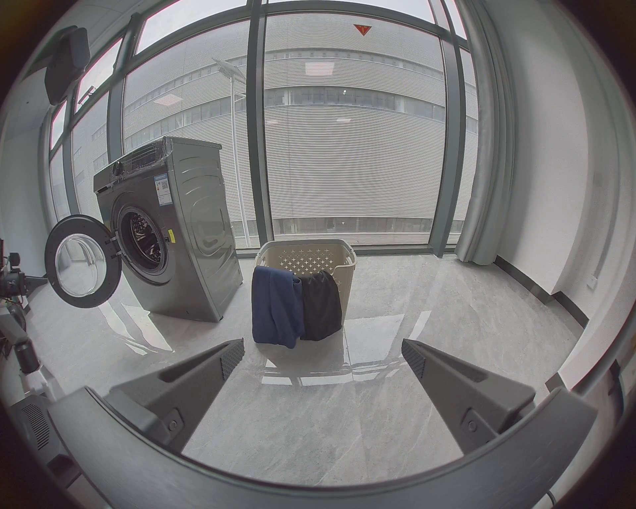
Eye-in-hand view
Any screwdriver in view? Nope.
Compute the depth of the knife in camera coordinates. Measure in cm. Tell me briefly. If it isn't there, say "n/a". n/a
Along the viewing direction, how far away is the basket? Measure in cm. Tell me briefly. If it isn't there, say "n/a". It's 83.9 centimeters away.
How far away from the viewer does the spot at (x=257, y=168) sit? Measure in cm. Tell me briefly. Around 101.6 centimeters.
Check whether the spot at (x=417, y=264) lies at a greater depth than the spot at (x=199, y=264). Yep.
